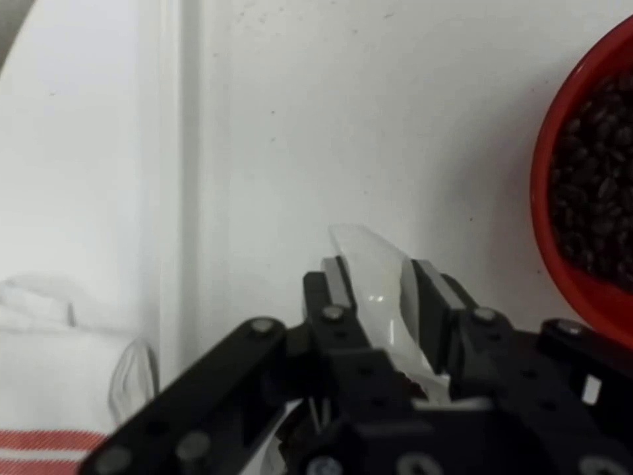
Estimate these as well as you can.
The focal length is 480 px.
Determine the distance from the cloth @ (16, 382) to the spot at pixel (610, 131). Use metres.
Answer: 0.340 metres.
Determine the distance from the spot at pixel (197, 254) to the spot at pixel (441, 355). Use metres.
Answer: 0.184 metres.
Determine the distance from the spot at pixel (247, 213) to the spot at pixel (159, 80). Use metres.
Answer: 0.090 metres.
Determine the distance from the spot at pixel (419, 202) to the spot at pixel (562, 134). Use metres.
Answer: 0.076 metres.
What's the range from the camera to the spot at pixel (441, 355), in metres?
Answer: 0.137 metres.
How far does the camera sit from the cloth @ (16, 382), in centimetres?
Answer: 26.5 centimetres.
